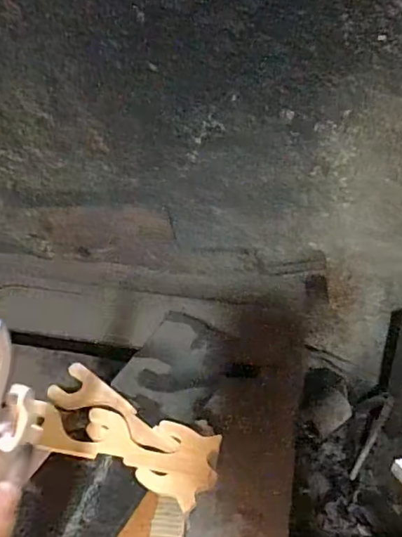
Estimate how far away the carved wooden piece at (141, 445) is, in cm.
76.7
